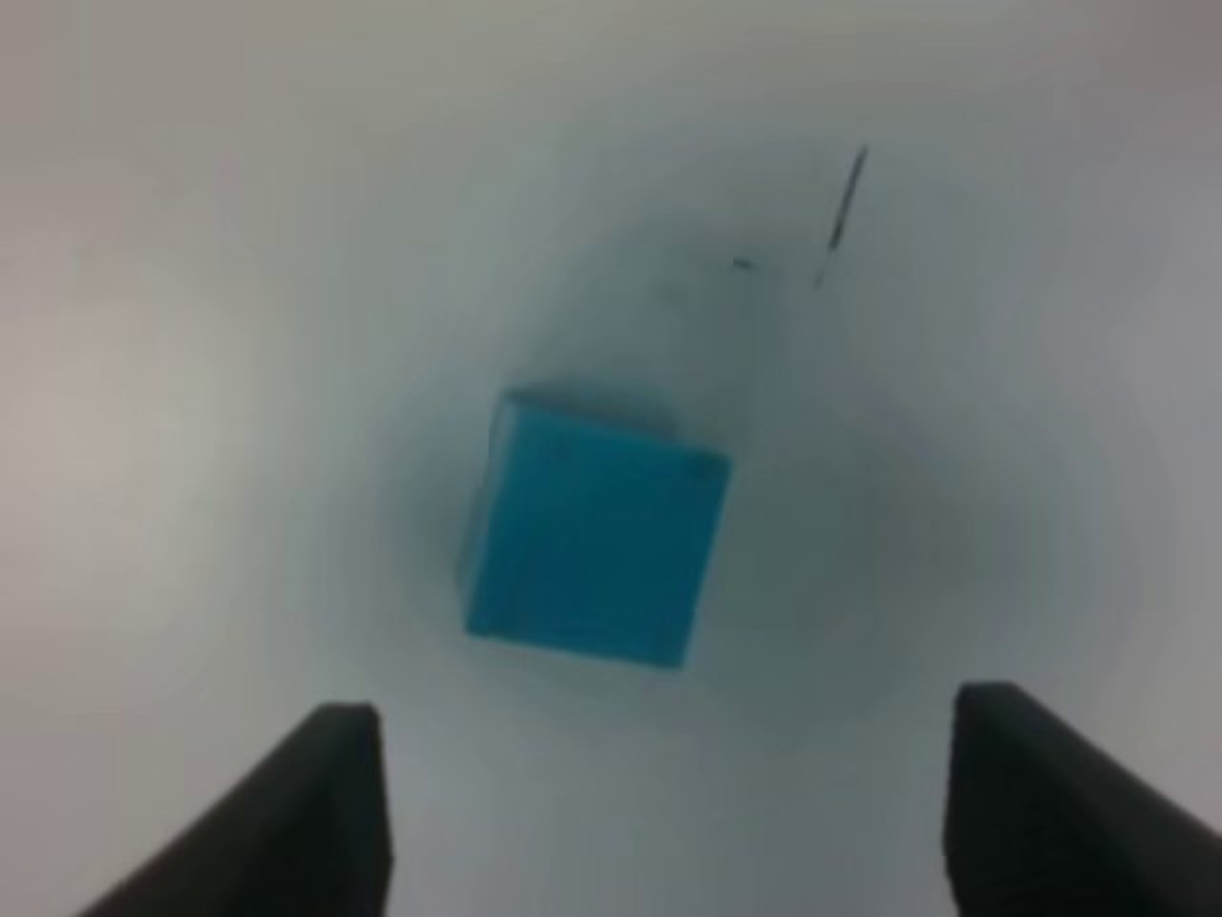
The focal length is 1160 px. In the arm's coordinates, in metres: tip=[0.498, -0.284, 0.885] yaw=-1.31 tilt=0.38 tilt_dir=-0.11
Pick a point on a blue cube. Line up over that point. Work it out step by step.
Blue cube: pixel (596, 530)
Where the gripper would land: (549, 619)
Error right in the image ≈ 0.008 m
Error up in the image ≈ 0.014 m
Image right, in the arm's axes = (cos(yaw), sin(yaw)) = (cos(-1.31), sin(-1.31)) = (0.258, -0.966)
Image up, in the arm's axes = (-sin(yaw), cos(yaw)) = (0.966, 0.258)
Move = error right × image right + error up × image up = 0.008 × (0.258, -0.966) + 0.014 × (0.966, 0.258) = (0.016, -0.004) m
Target = tip + move = (0.498, -0.284) + (0.016, -0.004) = (0.514, -0.288) m
Distance to move = √(0.016² + (-0.004)²) = 0.016 m
Already lined up (within 0.02 m)? 0.016 < 0.02, so yes
